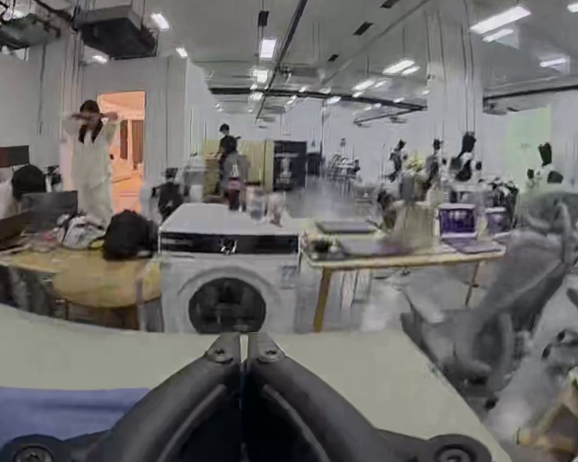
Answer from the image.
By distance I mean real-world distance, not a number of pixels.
Measure the spot at pixel 234,289 to the spot at pixel 84,293, straight line. -> My estimate is 0.81 meters.
Which is further off, the spot at pixel 412,184 or the spot at pixel 84,293? -> That's the spot at pixel 412,184.
closer one? the spot at pixel 115,255 / the spot at pixel 234,289 -> That would be the spot at pixel 115,255.
How far into the scene is the spot at pixel 303,292, counting from the camera? -> Roughly 1.32 meters from the viewpoint.
What distance separates the spot at pixel 221,216 from the camera? -> I'd say 1.43 meters.
distance from the spot at pixel 1,82 to the spot at pixel 115,255? -> I get 5.35 meters.
How much distance separates the camera from the spot at pixel 1,82? -> About 3.09 meters.
